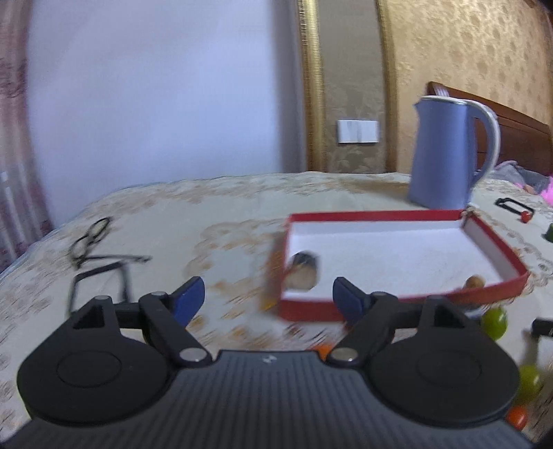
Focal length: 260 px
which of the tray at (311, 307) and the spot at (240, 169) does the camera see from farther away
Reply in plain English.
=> The spot at (240, 169) lies farther out.
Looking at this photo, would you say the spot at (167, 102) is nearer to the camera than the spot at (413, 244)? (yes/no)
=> No.
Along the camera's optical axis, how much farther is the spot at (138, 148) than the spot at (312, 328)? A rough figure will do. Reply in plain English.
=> It's 68 cm farther away.
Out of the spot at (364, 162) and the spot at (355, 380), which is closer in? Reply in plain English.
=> The spot at (355, 380).
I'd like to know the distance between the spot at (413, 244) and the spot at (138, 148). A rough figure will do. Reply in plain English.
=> About 98 cm.
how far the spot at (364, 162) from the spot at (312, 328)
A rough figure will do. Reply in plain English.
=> Best guess: 90 cm.
